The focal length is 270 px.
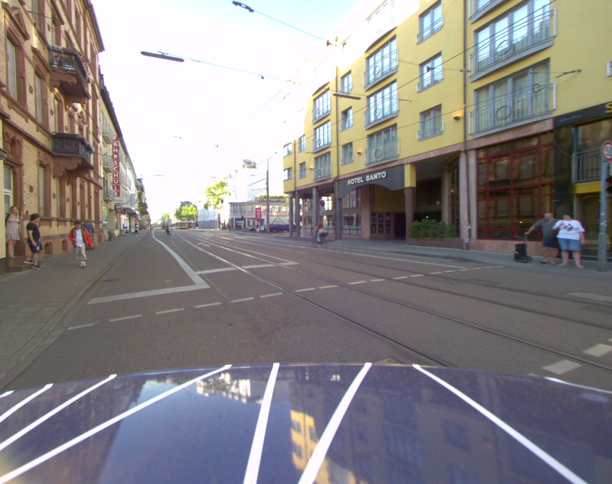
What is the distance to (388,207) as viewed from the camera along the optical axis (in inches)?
975

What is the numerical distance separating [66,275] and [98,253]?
7.19m

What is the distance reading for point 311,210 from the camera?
1248 inches

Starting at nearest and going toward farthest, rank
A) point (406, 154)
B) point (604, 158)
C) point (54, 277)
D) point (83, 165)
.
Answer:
point (54, 277) < point (604, 158) < point (83, 165) < point (406, 154)

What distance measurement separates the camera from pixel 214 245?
20145mm

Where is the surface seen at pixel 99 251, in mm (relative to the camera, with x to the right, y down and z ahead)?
(-12378, 583, 15099)

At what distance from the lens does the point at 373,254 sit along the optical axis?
48.6ft

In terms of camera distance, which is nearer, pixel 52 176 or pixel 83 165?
pixel 52 176

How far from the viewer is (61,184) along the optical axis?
478 inches

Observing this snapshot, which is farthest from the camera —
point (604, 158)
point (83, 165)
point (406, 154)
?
point (406, 154)

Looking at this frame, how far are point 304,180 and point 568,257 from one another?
20.4 m

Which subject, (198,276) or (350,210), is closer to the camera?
(198,276)

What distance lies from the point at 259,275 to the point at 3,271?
7314mm

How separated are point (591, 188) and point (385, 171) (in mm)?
9586

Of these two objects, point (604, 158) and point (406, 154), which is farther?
point (406, 154)

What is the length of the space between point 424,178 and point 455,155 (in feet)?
24.4

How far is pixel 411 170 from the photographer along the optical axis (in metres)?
16.7

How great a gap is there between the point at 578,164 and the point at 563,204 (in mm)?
1497

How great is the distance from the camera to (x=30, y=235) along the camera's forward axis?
25.2ft

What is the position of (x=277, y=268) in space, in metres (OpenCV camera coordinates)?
(-1.05, 0.95, 9.81)

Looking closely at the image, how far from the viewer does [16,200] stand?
26.3ft

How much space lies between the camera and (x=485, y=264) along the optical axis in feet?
37.1

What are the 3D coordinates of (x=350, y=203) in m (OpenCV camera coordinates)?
(4.03, -3.67, 25.91)
